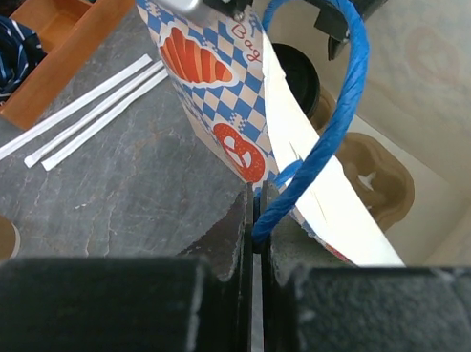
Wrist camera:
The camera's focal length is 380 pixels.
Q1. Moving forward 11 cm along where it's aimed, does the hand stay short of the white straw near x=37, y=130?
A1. Yes.

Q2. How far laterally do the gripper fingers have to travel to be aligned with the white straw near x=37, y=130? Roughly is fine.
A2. Left: 27 cm.

